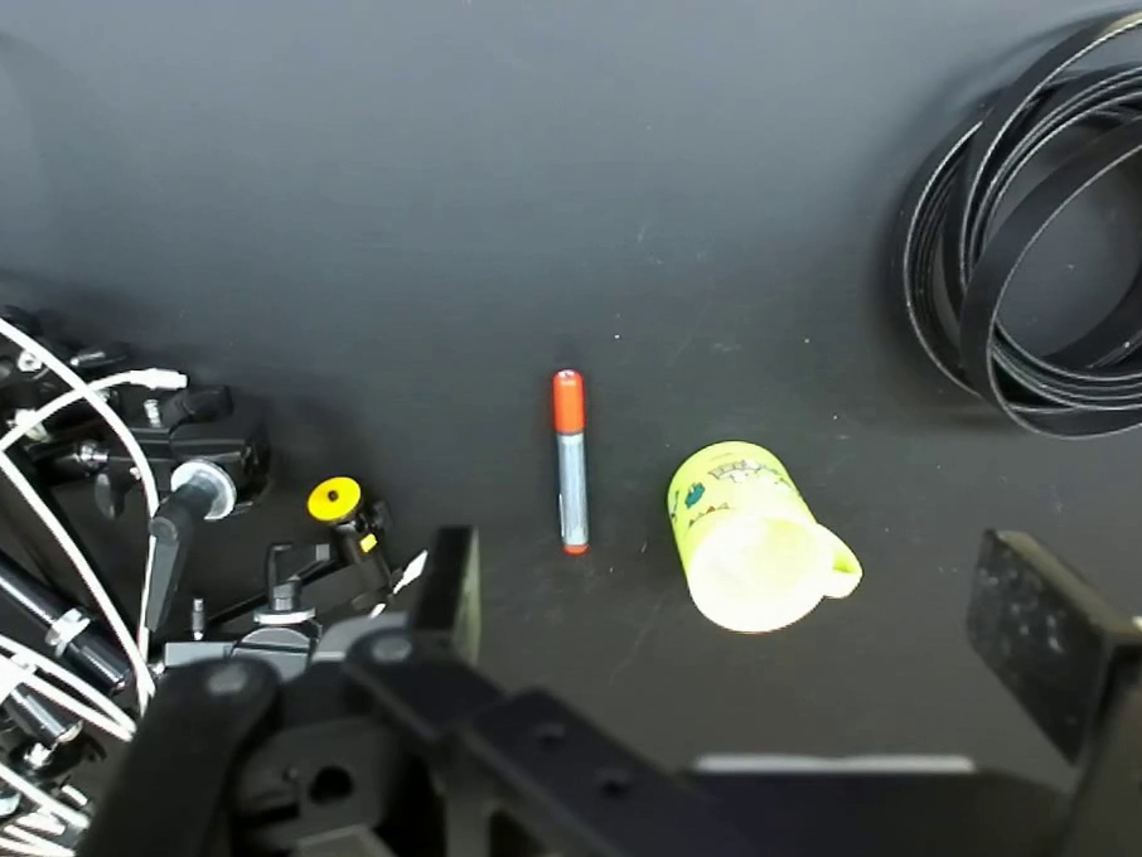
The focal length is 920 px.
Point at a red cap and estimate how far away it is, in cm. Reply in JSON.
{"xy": [567, 379], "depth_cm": 57.8}
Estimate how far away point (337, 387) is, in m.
0.587
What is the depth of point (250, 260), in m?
0.548
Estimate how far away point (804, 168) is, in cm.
53.9
